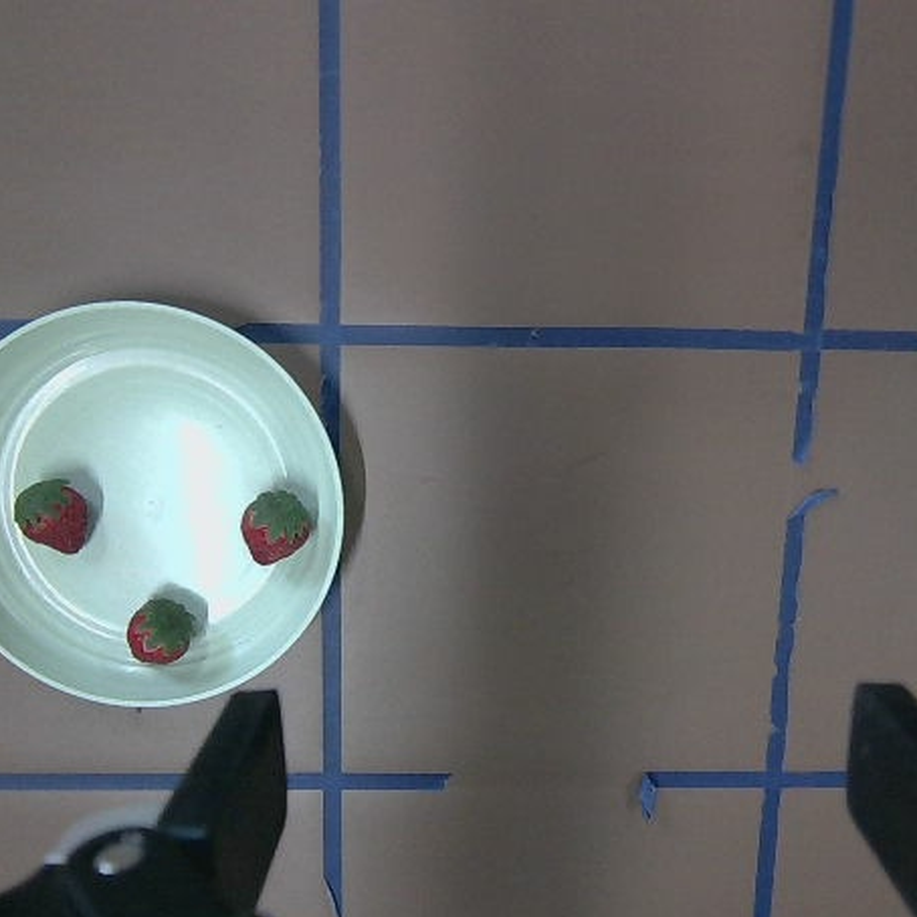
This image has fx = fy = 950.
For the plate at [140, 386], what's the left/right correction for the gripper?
Probably 19.2 cm left.
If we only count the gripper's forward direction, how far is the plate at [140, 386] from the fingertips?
30.8 cm.
